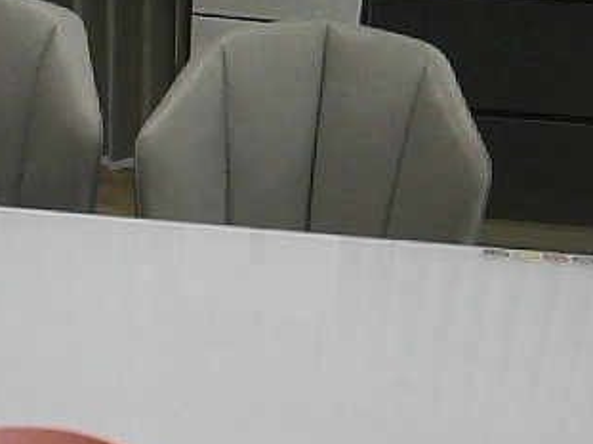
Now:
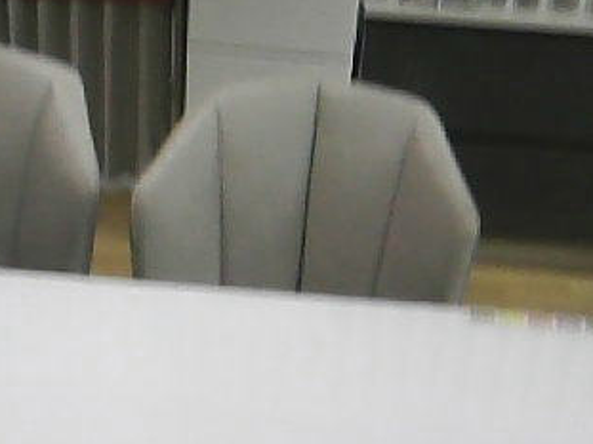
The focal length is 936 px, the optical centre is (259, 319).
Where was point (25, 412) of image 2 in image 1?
[25, 328]
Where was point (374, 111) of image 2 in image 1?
[383, 56]
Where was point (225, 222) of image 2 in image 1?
[231, 169]
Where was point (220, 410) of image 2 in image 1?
[226, 330]
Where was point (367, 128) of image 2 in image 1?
[376, 73]
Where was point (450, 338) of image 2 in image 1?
[463, 269]
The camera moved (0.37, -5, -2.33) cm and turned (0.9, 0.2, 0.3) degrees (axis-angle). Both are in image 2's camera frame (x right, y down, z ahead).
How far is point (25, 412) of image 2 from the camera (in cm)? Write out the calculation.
In image 1: (25, 328)
Lens distortion: small
With the camera's turn undone = (25, 328) rotated by (-0.9, -0.2, -0.3) degrees = (22, 344)
Disparity in y = 344 − 412 = -68 px
Pixels from centre = 344 − 319 = 25 px
Depth = (focal length × move down − pixels from centre × move ahead) / disparity = (936 × (-5) − 25 × (-2.33)) / (-68) = (-4680 − (-58.25)) / (-68) = -4621.75 / (-68) = 68.0 cm
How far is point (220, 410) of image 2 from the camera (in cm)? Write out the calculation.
In image 1: (226, 330)
Lens distortion: small
With the camera's turn undone = (226, 330) rotated by (-0.9, -0.2, -0.3) degrees = (223, 345)
Disparity in y = 345 − 410 = -65 px
Pixels from centre = 345 − 319 = 26 px
Depth = (focal length × move down − pixels from centre × move ahead) / disparity = (936 × (-5) − 26 × (-2.33)) / (-65) = (-4680 − (-60.58)) / (-65) = -4619.42 / (-65) = 71.1 cm
